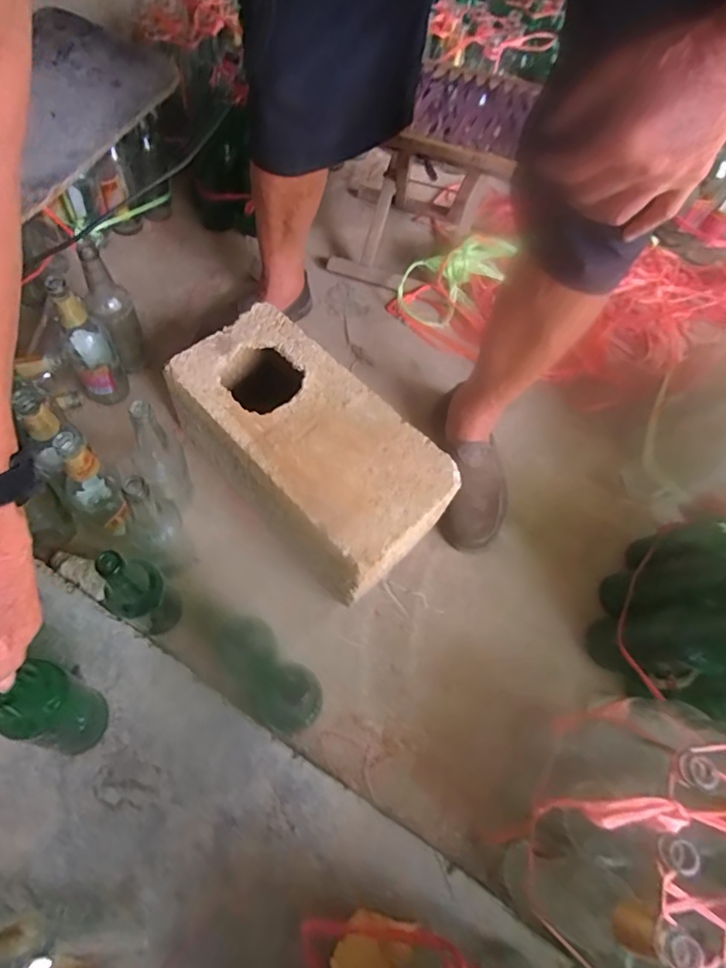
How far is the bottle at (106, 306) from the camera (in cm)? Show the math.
Edges: (76, 246), (144, 364)
True span ≈ 20.7 cm
Span in the image = √((144 - 76)² + (364 - 246)²) = 136 px
Focal length ≈ 540 px
Depth = focal length · true span / span in the image = 540 · 20.7 / 136 = 82.2 cm
